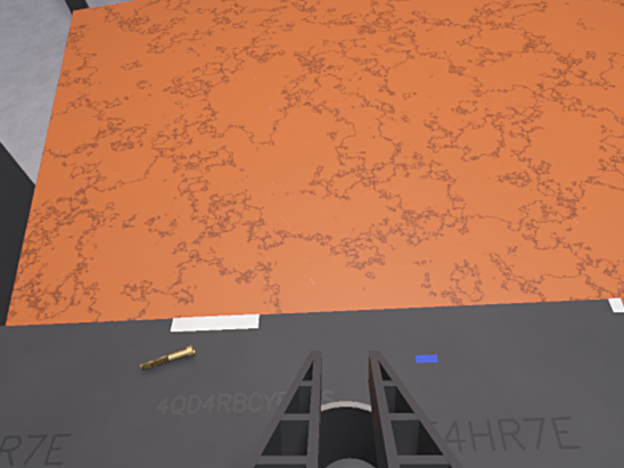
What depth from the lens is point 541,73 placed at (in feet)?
1.90

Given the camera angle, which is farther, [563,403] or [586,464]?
[563,403]

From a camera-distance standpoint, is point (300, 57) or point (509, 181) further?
point (300, 57)

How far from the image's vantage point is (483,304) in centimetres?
40.1

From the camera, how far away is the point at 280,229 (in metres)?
0.47

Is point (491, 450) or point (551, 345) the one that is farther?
point (551, 345)

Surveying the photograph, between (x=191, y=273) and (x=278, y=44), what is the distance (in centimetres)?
37.9

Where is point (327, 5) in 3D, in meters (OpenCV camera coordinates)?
(0.023, -0.348, 0.726)

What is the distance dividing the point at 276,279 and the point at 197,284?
7.2 centimetres

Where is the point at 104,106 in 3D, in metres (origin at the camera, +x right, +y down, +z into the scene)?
(-0.265, -0.163, 0.621)

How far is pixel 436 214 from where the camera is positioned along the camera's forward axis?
1.521 ft

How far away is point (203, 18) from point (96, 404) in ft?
1.90

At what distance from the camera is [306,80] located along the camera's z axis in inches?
24.23

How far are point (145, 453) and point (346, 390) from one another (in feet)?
0.51

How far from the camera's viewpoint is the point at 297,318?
1.349 feet

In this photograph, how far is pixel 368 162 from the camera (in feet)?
1.69

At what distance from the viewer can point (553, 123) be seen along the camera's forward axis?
1.720ft

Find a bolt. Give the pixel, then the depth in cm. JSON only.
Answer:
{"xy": [169, 358], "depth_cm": 39.3}
